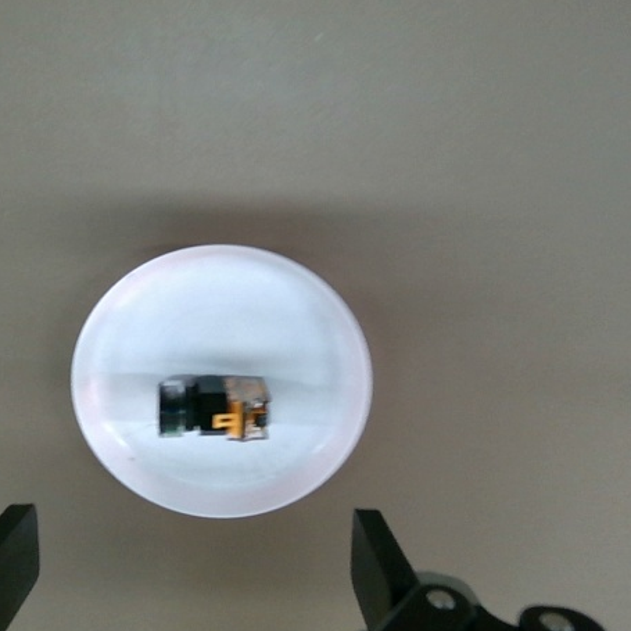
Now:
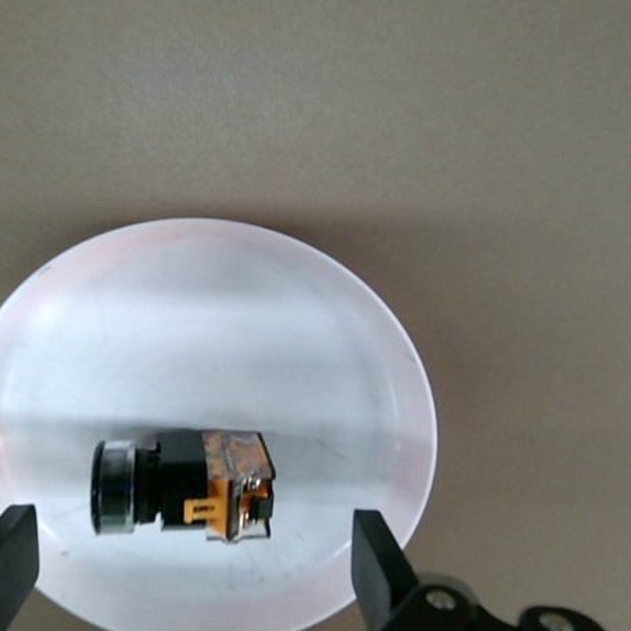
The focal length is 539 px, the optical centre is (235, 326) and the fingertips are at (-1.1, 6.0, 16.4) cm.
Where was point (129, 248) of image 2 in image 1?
[178, 262]
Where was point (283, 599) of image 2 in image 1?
[275, 481]
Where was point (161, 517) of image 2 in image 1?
[199, 428]
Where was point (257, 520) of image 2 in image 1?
[259, 427]
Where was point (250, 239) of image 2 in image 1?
[253, 256]
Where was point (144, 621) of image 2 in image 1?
[185, 500]
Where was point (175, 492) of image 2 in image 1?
[207, 410]
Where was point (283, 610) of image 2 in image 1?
[275, 491]
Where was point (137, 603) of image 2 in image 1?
[181, 487]
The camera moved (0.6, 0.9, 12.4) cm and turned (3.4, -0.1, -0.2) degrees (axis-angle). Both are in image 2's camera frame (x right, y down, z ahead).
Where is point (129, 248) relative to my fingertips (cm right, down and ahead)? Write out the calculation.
Same point in image 1: (178, 262)
Lens distortion: small
With the camera's turn undone = (178, 262) rotated by (-3.4, 0.1, 0.2) degrees = (179, 294)
Parallax in x = 179 - 129 = 50 px
Pixels from centre = 179 - 235 = -56 px
Depth = (focal length · move right - pixels from centre · move ahead) / parallax = (539 · 0.6 - (-56) · 12.4) / 50 = (323.4 - (-694.4)) / 50 = 1017.8 / 50 = 20.4 cm
Right of the camera = (x - centre x) · depth / focal length = (129 - 235) · 20.4 / 539 = -4.0 cm
Down from the camera = (y - centre y) · depth / focal length = (248 - 326) · 20.4 / 539 = -3.0 cm
From the fingertips = (right, down, depth) - fingertips = (-4.0, -3.0, 20.4) - (-1.1, 6.0, 16.4) = (-2.9, -9.0, 4.0) cm
Would closing now pinch that exact spot? no
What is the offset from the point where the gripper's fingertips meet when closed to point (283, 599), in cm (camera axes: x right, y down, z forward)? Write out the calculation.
Same point in image 1: (275, 481)
Lens distortion: small
With the camera's turn undone = (275, 481) rotated by (-3.4, 0.1, 0.2) degrees = (276, 516)
Parallax in y = 516 - 599 = -83 px
Pixels from centre = 516 - 326 = 190 px
Depth = (focal length · move down - pixels from centre · move ahead) / parallax = (539 · 0.9 - 190 · 12.4) / (-83) = (485.1 - 2356) / (-83) = -1870.9 / (-83) = 22.5 cm
Right of the camera = (x - centre x) · depth / focal length = (283 - 235) · 22.5 / 539 = 2.0 cm
Down from the camera = (y - centre y) · depth / focal length = (599 - 326) · 22.5 / 539 = 11.4 cm
From the fingertips = (right, down, depth) - fingertips = (2.0, 11.4, 22.5) - (-1.1, 6.0, 16.4) = (3.1, 5.4, 6.1) cm
Would closing now pinch that exact spot? no
